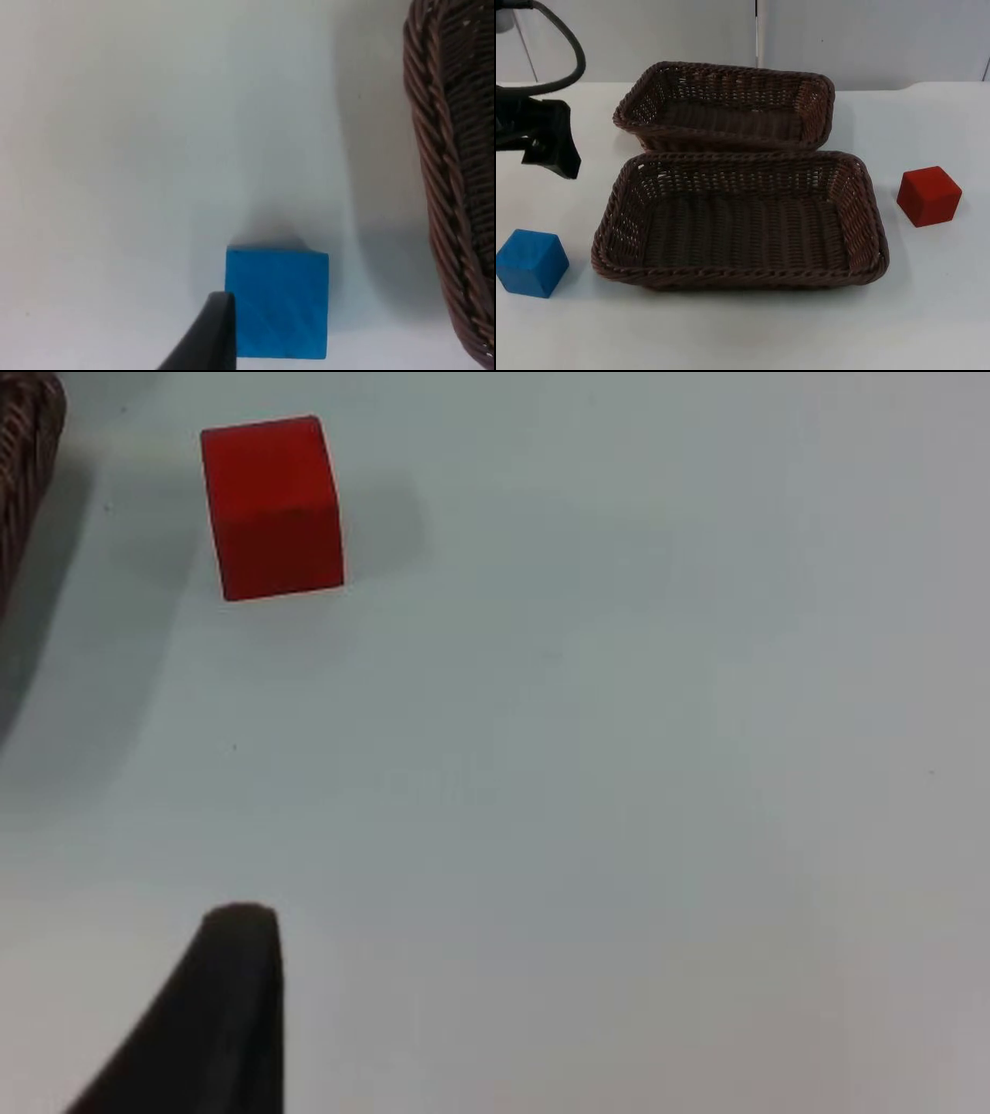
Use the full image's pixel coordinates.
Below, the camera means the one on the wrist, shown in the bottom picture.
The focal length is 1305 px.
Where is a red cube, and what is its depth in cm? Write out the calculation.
Pixel: (273, 508)
Opposite edges: (261, 422), (284, 594)
Size in the image = √((284 − 261)² + (594 − 422)²) = 174 px
Real size ≈ 6.7 cm
Depth = focal length × real size / size in the image = 1305 × 6.7 / 174 = 50.2 cm
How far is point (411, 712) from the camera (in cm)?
47.6
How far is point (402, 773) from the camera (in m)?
0.459
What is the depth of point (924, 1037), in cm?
38.8
